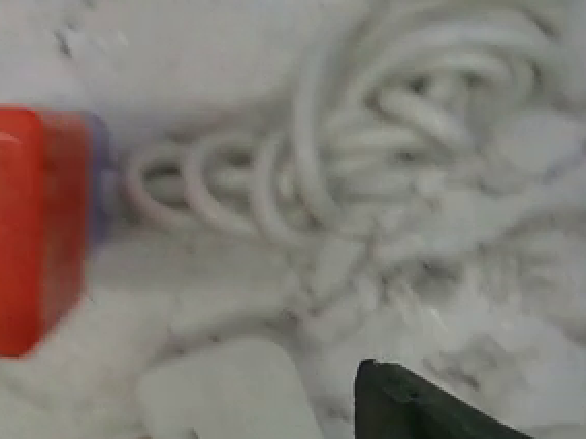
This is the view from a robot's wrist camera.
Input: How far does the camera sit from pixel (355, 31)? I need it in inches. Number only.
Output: 10.0
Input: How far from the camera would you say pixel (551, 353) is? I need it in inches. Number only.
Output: 11.1
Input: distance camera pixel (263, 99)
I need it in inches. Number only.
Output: 10.5
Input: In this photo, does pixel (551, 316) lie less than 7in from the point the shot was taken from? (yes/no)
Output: No
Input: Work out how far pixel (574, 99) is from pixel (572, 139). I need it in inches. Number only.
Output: 0.5
